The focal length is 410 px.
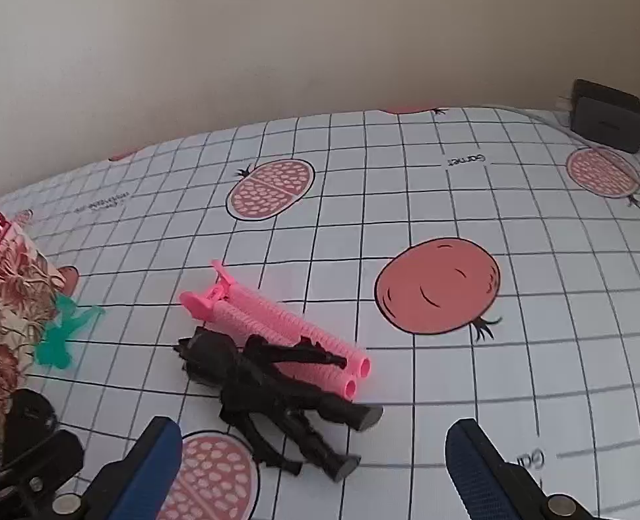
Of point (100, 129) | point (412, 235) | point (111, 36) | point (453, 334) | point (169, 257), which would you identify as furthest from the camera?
point (100, 129)

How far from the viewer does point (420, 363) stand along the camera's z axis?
18.5cm

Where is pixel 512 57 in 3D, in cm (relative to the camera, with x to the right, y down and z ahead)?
(18.7, -20.5, 33.3)

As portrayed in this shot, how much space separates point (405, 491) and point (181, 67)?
42.3cm

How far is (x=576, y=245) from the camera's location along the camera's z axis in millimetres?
212

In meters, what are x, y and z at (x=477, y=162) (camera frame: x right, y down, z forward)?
(0.114, -0.073, 0.275)

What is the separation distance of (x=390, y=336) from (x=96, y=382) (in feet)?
0.57

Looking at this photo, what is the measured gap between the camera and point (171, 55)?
0.37 metres

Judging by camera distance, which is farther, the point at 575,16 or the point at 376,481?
the point at 575,16

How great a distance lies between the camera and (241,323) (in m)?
0.19

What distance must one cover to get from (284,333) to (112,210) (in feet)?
0.77

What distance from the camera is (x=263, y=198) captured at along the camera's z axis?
289 millimetres

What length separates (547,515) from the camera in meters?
0.06

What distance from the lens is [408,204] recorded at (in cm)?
25.7

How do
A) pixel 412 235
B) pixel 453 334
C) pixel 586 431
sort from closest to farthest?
pixel 586 431 → pixel 453 334 → pixel 412 235

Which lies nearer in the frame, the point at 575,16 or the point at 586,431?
the point at 586,431

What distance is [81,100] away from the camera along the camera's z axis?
40.6cm

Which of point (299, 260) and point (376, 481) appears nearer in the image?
point (376, 481)

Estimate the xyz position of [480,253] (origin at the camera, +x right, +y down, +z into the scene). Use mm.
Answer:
(92, -6, 221)

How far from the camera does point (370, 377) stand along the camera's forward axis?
0.607 ft

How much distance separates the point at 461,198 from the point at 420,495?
182 millimetres

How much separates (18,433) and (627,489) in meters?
0.33

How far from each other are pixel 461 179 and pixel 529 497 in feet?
0.75
